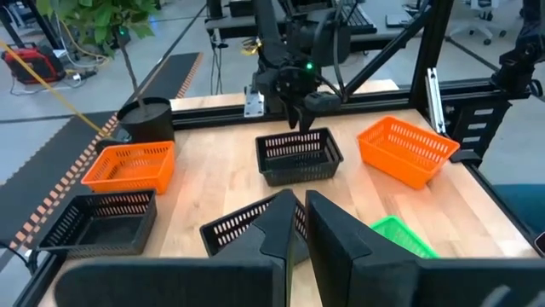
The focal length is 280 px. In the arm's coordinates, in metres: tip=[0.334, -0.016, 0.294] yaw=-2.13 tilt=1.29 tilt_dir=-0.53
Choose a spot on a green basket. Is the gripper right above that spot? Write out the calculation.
Green basket: at (390, 226)
Going straight down, the gripper lands: below the image
Gap right in the image ≈ 0.133 m
Gap up in the image ≈ 0.185 m
Image right, in the arm's axes = (cos(yaw), sin(yaw)) = (cos(-2.13), sin(-2.13)) = (-0.531, -0.848)
Image up, in the arm's axes = (-sin(yaw), cos(yaw)) = (0.848, -0.531)
Move = gap right * image right + gap up * image up = 0.133 * (-0.531, -0.848) + 0.185 * (0.848, -0.531) = (0.086, -0.211) m
New position = tip + move = (0.334, -0.016) + (0.086, -0.211) = (0.420, -0.227) m
Length of the move = sqrt(0.086^2 + (-0.211)^2) = 0.228 m
Lined up (within 0.02 m)? 0.228 >= 0.02, so no
